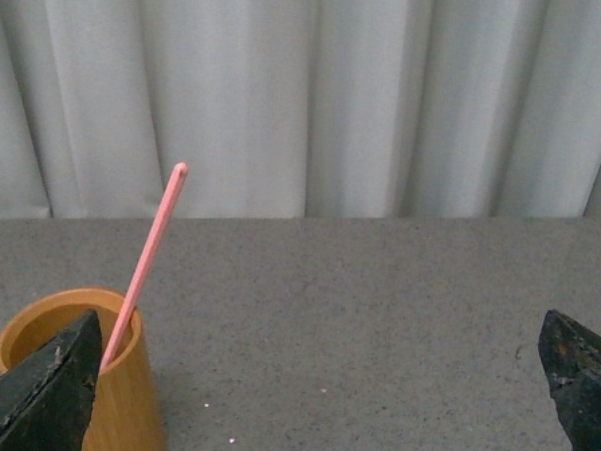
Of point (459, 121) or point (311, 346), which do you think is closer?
point (311, 346)

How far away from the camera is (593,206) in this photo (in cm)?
71.6

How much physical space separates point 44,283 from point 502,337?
0.45 metres

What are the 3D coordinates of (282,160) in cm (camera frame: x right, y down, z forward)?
(-2.2, -7.6, 61.8)

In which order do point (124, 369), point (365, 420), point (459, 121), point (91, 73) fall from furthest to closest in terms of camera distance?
point (459, 121) → point (91, 73) → point (365, 420) → point (124, 369)

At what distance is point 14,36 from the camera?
53.4 centimetres

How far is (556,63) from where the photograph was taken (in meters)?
0.61

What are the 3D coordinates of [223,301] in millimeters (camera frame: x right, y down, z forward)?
(-76, 74, 524)

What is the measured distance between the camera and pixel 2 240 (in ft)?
1.93

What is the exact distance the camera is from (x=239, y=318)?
1.651 feet

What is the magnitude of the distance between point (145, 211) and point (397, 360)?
1.141 ft

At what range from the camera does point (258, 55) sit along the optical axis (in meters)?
0.54

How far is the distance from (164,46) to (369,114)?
239mm

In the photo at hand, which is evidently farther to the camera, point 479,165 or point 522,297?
point 479,165

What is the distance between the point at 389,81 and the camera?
1.899ft

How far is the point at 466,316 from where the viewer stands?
1.709 feet

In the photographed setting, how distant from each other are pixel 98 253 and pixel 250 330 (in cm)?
20.9

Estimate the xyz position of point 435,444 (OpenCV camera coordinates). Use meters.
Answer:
(0.098, 0.161, 0.404)

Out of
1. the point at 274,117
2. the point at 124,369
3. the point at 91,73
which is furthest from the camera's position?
the point at 274,117

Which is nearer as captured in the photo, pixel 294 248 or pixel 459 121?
pixel 294 248

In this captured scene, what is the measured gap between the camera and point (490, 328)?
50.9 centimetres

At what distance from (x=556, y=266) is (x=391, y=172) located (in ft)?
0.67

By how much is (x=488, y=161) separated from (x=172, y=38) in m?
0.39
